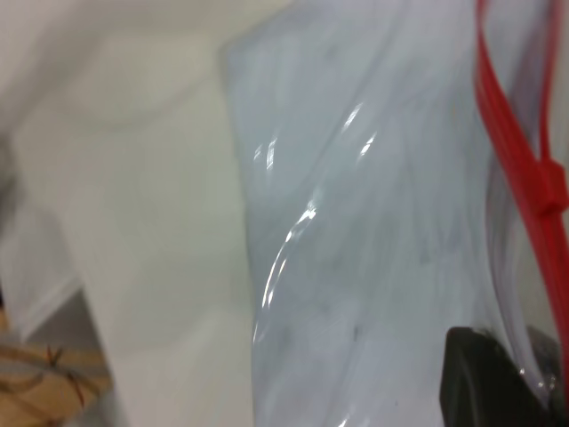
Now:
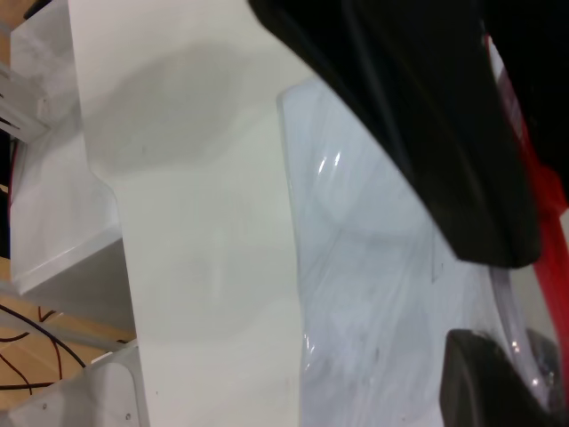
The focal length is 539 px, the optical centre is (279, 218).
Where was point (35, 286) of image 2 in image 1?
[35, 334]
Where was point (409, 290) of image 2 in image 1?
[349, 236]
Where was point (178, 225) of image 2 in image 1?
[121, 231]
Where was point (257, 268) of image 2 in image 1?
[203, 253]
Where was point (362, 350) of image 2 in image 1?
[317, 310]
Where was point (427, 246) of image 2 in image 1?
[356, 186]
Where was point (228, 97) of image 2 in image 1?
[144, 90]
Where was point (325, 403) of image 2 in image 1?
[292, 373]
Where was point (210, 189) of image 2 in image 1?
[145, 187]
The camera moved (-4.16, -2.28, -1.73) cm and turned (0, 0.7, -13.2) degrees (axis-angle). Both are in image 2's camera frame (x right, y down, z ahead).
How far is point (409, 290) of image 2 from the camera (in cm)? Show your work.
In image 1: (349, 236)
Lens distortion: small
With the camera's turn undone = (349, 236) rotated by (0, -0.7, 13.2) degrees = (336, 251)
Parallax in x = 336 - 409 = -73 px
Pixels from centre = 336 - 279 = 57 px
Depth = (focal length × move right - pixels from centre × move ahead) / parallax = (539 × (-4.16) - 57 × (-1.73)) / (-73) = (-2242.24 - (-98.61)) / (-73) = -2143.63 / (-73) = 29.4 cm
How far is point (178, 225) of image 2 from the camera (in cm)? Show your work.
In image 1: (121, 231)
Lens distortion: small
With the camera's turn undone = (121, 231) rotated by (0, -0.7, 13.2) degrees = (115, 194)
Parallax in x = 115 - 178 = -63 px
Pixels from centre = 115 - 279 = -164 px
Depth = (focal length × move right - pixels from centre × move ahead) / parallax = (539 × (-4.16) - (-164) × (-1.73)) / (-63) = (-2242.24 - 283.72) / (-63) = -2525.96 / (-63) = 40.1 cm
